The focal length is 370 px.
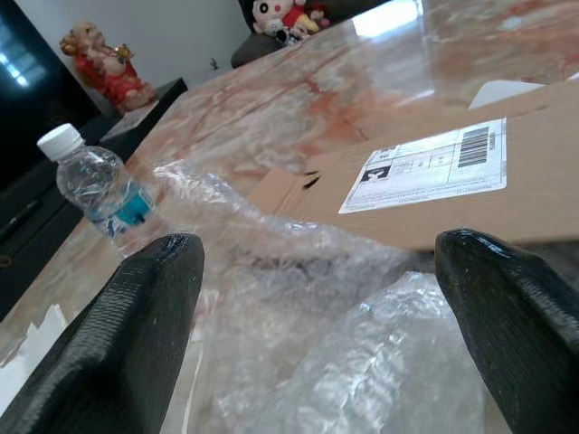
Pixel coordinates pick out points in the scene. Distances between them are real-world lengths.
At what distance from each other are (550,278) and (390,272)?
4.61 inches

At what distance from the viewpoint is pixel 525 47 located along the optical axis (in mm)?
373

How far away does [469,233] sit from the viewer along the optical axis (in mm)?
90

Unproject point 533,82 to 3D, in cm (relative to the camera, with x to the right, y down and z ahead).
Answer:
(21.0, -11.6, 31.9)

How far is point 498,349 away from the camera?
0.07 meters

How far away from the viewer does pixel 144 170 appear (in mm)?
586

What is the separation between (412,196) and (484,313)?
149mm

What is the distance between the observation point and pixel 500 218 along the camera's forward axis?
0.562 feet

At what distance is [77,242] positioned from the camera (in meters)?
0.48

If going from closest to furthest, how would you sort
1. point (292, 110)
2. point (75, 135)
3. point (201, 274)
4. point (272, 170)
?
1. point (201, 274)
2. point (75, 135)
3. point (272, 170)
4. point (292, 110)

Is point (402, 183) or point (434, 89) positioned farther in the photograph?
point (434, 89)

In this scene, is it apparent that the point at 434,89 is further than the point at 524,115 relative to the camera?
Yes

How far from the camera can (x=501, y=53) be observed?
38.4cm

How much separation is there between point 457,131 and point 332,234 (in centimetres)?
12.1

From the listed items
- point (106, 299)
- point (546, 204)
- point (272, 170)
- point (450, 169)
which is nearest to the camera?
point (106, 299)

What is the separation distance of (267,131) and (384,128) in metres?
0.18

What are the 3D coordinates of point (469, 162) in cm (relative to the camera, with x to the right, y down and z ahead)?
(10.7, -3.2, 22.0)

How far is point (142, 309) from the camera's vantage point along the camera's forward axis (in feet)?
0.20

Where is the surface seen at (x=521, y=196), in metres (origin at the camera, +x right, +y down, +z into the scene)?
(0.111, -0.009, 0.177)

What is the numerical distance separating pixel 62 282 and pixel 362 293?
1.234 ft

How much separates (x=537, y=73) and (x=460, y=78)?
74mm

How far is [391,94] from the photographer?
42.3 centimetres

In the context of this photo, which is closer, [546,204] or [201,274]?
[201,274]
